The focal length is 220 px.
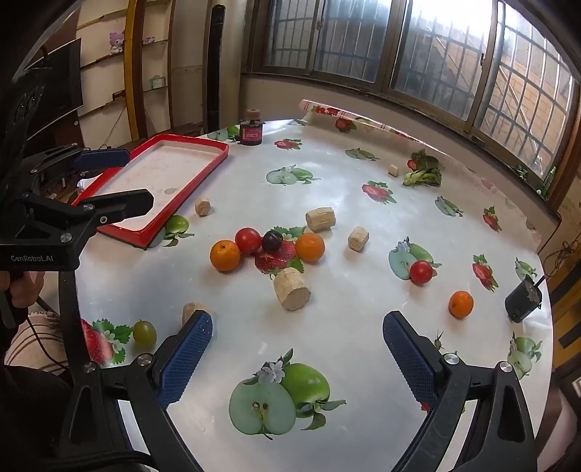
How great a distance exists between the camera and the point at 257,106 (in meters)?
1.828

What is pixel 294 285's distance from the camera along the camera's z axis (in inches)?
8.29

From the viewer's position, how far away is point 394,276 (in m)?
0.276

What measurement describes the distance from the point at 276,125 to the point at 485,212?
0.678m

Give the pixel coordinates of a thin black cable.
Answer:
[39,341]

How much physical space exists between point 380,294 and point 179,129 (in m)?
1.861

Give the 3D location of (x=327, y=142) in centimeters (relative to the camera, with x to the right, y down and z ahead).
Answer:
(8.9, -30.5, 57.9)

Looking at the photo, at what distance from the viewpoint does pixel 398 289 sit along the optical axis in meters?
0.262

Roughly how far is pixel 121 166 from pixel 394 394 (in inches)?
13.68

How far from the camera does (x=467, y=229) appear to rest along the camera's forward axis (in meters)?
0.388

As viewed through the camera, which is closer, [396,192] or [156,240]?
[156,240]

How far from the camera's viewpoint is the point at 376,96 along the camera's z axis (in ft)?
3.640

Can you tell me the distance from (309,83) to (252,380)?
72.78 inches

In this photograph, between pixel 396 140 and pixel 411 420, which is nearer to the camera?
pixel 411 420

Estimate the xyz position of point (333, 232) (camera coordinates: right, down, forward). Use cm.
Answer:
(5.3, -2.4, 31.8)

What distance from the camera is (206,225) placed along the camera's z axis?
29.9 cm

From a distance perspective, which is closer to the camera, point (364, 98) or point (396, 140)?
point (396, 140)

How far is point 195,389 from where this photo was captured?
158mm
